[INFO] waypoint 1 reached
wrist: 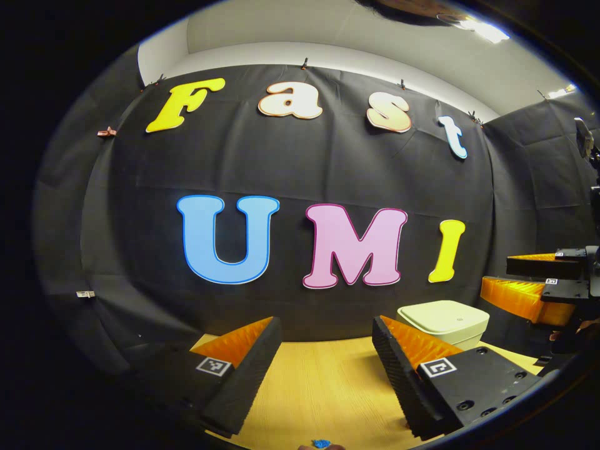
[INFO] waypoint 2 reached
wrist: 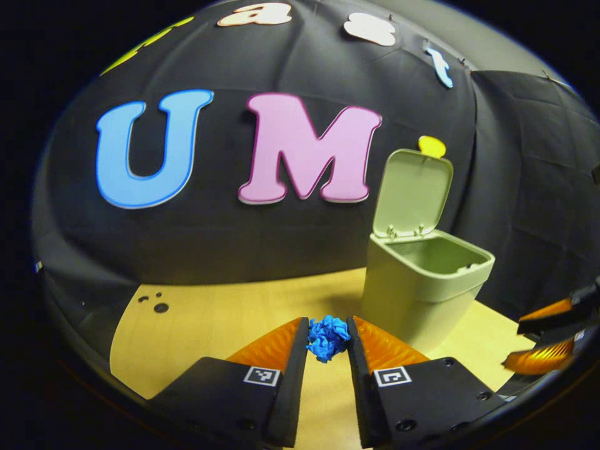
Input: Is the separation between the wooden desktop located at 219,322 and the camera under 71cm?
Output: Yes.
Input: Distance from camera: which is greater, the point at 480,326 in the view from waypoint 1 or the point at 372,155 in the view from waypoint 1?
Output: The point at 372,155 in the view from waypoint 1.
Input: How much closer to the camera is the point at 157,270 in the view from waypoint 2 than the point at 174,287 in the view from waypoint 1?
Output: 9.0cm.
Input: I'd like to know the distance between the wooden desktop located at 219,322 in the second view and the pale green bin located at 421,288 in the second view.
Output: Approx. 47.9cm.
